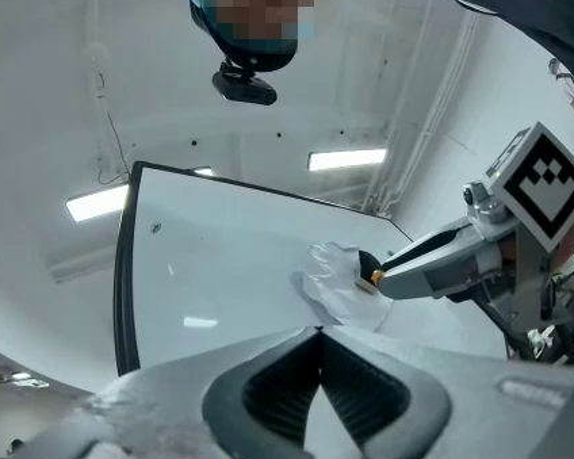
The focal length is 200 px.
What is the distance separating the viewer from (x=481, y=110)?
1982 mm

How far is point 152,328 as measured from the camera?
0.181m

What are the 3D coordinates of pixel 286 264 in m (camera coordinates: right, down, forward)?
(-0.002, 0.064, 0.365)

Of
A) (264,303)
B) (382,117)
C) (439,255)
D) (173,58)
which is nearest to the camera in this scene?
(439,255)

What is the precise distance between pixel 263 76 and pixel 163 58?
3.552ft

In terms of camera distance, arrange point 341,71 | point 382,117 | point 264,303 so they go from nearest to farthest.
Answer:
1. point 264,303
2. point 341,71
3. point 382,117

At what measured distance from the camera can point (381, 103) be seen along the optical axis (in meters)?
2.839

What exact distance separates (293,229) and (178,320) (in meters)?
0.325

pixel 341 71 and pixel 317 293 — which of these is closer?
pixel 317 293

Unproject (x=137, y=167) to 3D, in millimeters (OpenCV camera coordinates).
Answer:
(-318, -127, 378)

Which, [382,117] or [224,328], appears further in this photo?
[382,117]

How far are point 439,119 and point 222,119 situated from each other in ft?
10.626

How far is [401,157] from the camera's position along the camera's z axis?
10.396ft

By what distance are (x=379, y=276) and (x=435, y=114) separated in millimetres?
3677

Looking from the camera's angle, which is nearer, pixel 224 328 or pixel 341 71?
pixel 224 328

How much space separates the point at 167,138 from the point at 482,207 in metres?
2.618

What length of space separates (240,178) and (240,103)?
101.1 cm

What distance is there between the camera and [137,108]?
1667 mm

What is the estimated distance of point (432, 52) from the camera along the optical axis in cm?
202.6

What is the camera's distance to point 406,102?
8.476 feet

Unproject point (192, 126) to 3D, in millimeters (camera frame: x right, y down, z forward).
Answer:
(-1080, -1141, 2078)

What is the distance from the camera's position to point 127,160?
1942mm

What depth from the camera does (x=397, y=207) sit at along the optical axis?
368.9 cm
